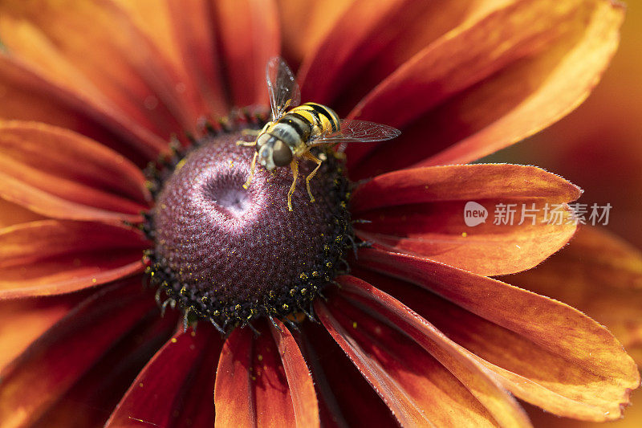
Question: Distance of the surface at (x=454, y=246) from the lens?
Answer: 0.080 m

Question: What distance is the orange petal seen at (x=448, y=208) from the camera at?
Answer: 0.082 m

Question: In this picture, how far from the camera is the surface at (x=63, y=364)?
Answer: 0.083 m

